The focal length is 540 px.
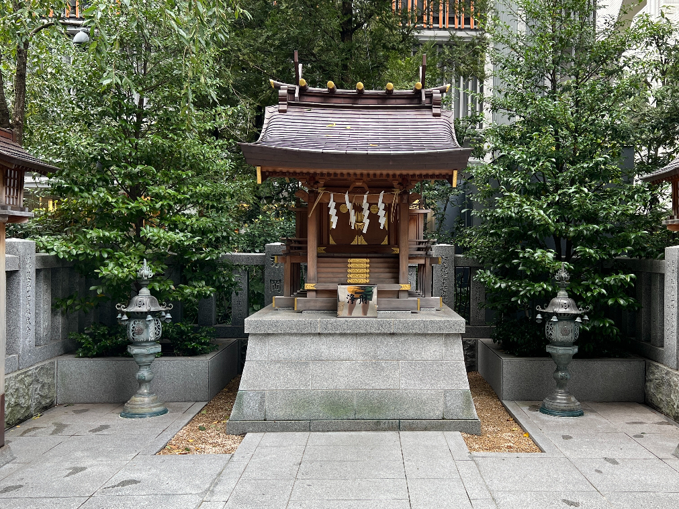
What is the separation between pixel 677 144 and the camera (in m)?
11.0

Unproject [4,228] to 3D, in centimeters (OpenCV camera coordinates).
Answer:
(-382, -30, 631)

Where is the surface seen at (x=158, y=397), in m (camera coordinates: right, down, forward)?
(-2.97, 2.35, 9.03)

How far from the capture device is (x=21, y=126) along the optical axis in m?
9.61

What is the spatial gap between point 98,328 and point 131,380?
3.54ft

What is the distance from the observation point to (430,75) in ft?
46.3

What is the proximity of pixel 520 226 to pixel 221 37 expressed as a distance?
5.57 metres

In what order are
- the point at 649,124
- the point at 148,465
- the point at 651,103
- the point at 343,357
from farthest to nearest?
the point at 651,103 > the point at 649,124 > the point at 343,357 > the point at 148,465

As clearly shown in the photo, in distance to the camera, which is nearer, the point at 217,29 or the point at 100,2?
the point at 100,2

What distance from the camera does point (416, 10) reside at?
15456 millimetres

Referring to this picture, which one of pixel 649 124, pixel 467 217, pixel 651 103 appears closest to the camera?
pixel 649 124

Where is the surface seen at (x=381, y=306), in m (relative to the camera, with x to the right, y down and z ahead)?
(0.69, 0.85, 8.85)

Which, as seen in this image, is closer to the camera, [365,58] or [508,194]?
[508,194]

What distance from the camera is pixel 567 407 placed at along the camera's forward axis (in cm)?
809

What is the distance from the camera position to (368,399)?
766cm

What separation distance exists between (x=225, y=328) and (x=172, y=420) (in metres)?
2.91

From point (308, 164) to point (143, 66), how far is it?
3.65 m

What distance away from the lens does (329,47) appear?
13370 millimetres

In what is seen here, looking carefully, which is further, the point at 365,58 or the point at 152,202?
the point at 365,58

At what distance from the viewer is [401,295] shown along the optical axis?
9.03 metres

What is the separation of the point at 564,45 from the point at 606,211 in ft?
13.6

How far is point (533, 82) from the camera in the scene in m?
10.8

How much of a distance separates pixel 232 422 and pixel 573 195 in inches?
243
